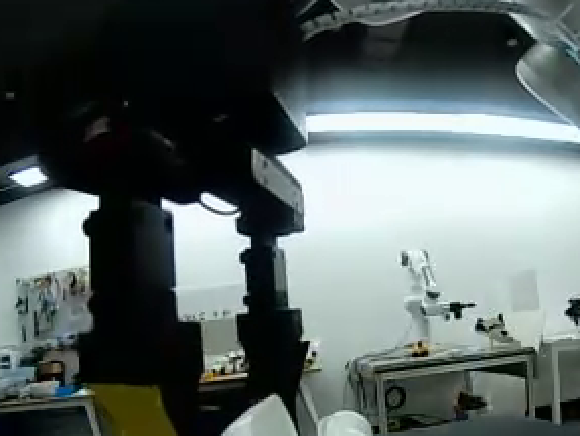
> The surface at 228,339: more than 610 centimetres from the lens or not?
No.
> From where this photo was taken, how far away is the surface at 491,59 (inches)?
About 126.7 inches from the camera.
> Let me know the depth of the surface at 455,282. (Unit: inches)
It's about 120.6 inches away.
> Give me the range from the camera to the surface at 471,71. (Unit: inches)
The depth is 128.8 inches.
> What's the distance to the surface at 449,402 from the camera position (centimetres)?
279.6 centimetres.
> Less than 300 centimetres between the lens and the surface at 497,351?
Yes.
